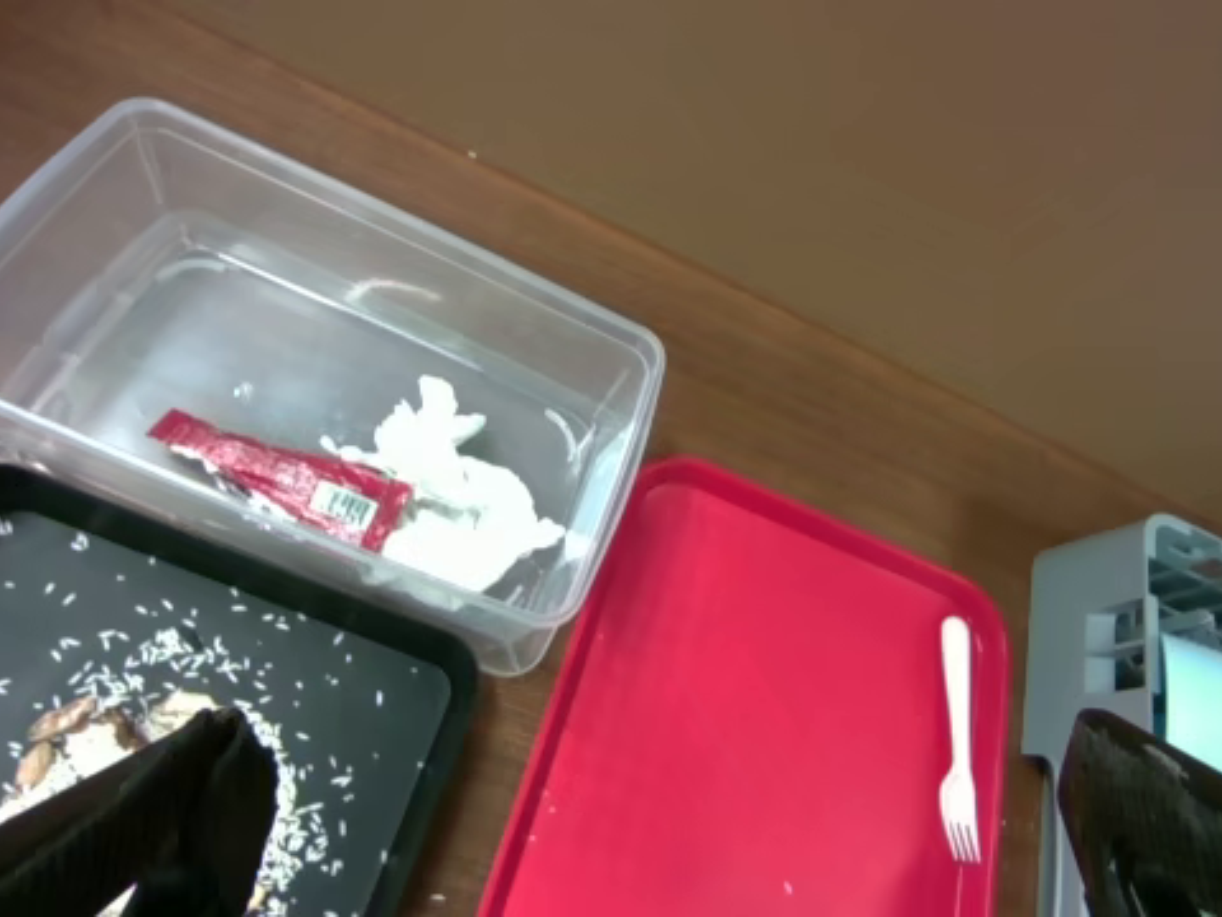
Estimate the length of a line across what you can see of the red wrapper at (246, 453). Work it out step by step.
Actual size ≈ 13.6 cm
Opposite edges: (164, 416), (396, 521)
Size in the image = sqrt((396 - 164)^2 + (521 - 416)^2) = 255 px
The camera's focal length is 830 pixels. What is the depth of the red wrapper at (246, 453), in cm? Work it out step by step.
Depth = focal length * actual size / size in the image = 830 * 13.6 / 255 = 44.3 cm
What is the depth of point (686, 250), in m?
0.641
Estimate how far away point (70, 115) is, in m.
0.517
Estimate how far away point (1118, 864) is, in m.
0.084
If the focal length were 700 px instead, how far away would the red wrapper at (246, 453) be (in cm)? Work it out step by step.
Depth = focal length * actual size / size in the image = 700 * 13.6 / 255 = 37.3 cm
